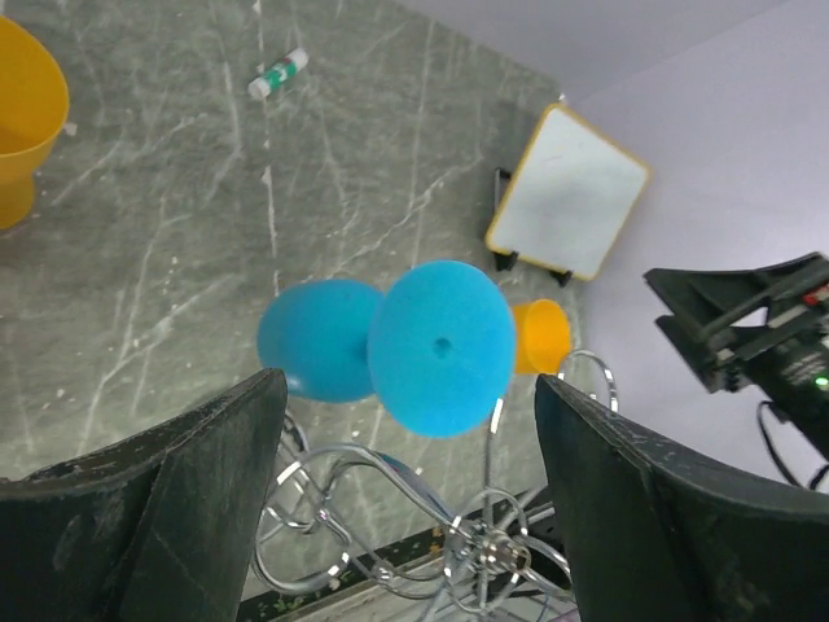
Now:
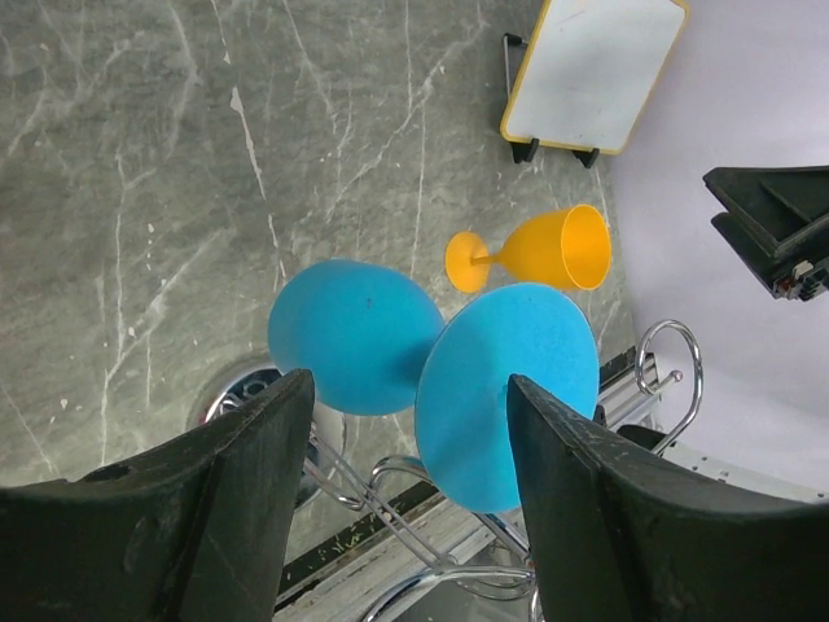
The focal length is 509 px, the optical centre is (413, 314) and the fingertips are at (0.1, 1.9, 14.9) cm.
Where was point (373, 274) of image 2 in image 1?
[354, 284]
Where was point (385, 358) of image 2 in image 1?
[352, 344]
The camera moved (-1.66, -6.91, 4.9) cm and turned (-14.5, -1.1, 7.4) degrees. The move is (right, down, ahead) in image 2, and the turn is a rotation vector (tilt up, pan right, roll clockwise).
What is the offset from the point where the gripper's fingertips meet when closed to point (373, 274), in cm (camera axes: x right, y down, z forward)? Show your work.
Same point in image 1: (354, 284)
Lens distortion: small
Without the rotation = (354, 284) rotated by (14.5, 1.1, -7.4) degrees = (349, 158)
Disparity in y = 158 - 274 = -116 px
Pixels from centre = 158 - 314 = -156 px
Depth = (focal length * move down - pixels from centre * move ahead) / disparity = (509 * (-6.91) - (-156) * 4.9) / (-116) = (-3517.19 - (-764.4)) / (-116) = -2752.79 / (-116) = 23.7 cm
Right of the camera = (x - centre x) * depth / focal length = (373 - 413) * 23.7 / 509 = -1.9 cm
Down from the camera = (y - centre y) * depth / focal length = (274 - 314) * 23.7 / 509 = -1.9 cm
Offset = (right, down, depth) - fingertips = (-1.9, -1.9, 23.7) - (0.1, 1.9, 14.9) = (-2.0, -3.8, 8.8) cm
Between the fingers? no
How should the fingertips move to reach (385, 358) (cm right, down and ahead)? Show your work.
Same point in image 1: (352, 344)
Lens distortion: small
Without the rotation = (352, 344) rotated by (14.5, 1.1, -7.4) degrees = (357, 222)
Disparity in y = 222 - 358 = -136 px
Pixels from centre = 222 - 314 = -92 px
Depth = (focal length * move down - pixels from centre * move ahead) / disparity = (509 * (-6.91) - (-92) * 4.9) / (-136) = (-3517.19 - (-450.8)) / (-136) = -3066.39 / (-136) = 22.5 cm
Right of the camera = (x - centre x) * depth / focal length = (385 - 413) * 22.5 / 509 = -1.2 cm
Down from the camera = (y - centre y) * depth / focal length = (358 - 314) * 22.5 / 509 = 1.9 cm
Offset = (right, down, depth) - fingertips = (-1.2, 1.9, 22.5) - (0.1, 1.9, 14.9) = (-1.3, 0.0, 7.6) cm
Between the fingers? no
